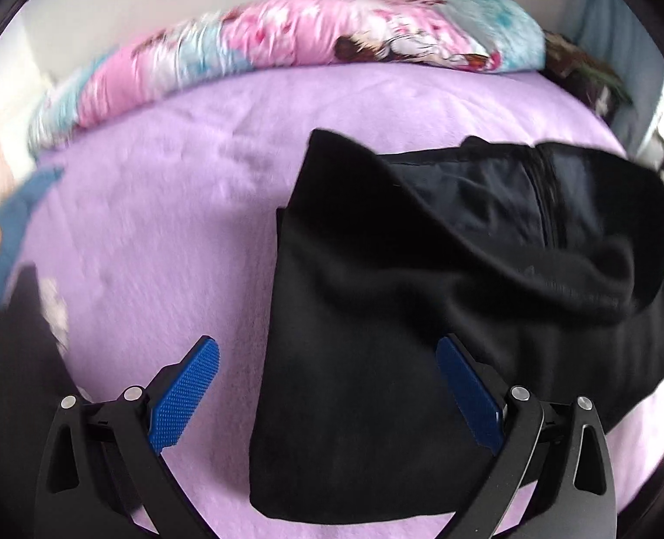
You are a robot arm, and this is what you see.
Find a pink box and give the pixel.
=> This image doesn't seem to have a pink box in it.
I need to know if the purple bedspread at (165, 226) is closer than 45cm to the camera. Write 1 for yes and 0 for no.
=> 1
